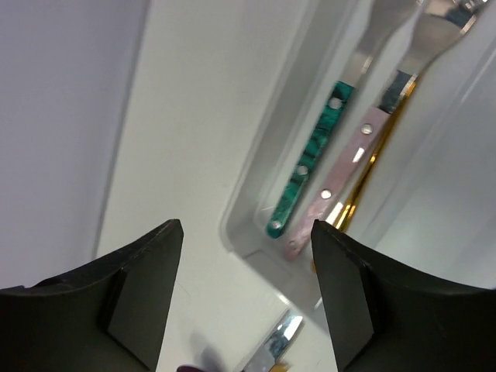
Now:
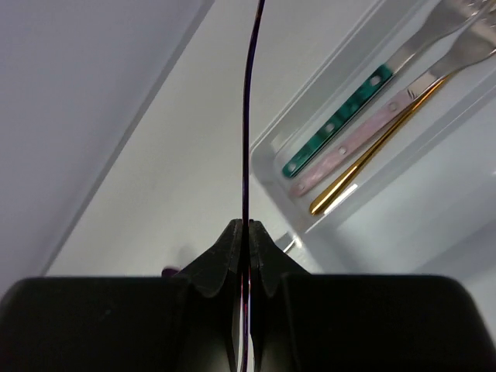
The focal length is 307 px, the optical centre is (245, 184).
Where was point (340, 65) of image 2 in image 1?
[288, 98]
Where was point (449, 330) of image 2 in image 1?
on the gripper
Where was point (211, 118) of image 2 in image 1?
[175, 185]
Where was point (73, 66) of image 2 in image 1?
[11, 179]
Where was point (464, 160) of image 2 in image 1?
[479, 168]
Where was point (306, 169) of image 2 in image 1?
[293, 222]
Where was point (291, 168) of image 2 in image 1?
[276, 226]
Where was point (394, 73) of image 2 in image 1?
[355, 85]
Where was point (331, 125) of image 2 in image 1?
[303, 168]
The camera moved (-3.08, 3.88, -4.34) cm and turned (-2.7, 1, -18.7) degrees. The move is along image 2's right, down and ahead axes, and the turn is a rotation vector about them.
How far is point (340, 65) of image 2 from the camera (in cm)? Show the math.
In image 1: (288, 98)
Lens distortion: small
With the camera's turn undone = (288, 98) rotated by (2.7, -1, 18.7) degrees = (311, 100)
Parallax in y = 100 - 65 = 35 px
Pixels from centre = 100 - 184 = -84 px
Depth = (focal length * move down - pixels from centre * move ahead) / parallax = (307 * 3.88 - (-84) * (-4.34)) / 35 = (1191.16 - 364.56) / 35 = 826.6 / 35 = 23.6 cm
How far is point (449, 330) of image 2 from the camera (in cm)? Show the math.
In image 1: it moves with the camera, so can't triangulate
Depth by eye ~ 3.0 cm
